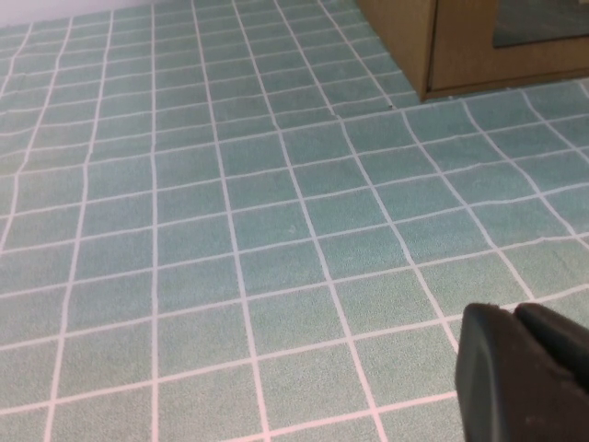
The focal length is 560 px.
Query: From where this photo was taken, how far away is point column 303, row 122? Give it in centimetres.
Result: 37.2 centimetres
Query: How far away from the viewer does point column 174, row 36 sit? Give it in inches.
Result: 20.8 inches
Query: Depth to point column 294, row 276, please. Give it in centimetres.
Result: 25.2 centimetres
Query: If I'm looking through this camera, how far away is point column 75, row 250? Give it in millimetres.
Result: 284 millimetres
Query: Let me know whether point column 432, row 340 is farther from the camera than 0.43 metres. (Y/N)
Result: N
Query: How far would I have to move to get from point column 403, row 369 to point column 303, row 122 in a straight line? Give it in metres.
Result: 0.208 metres
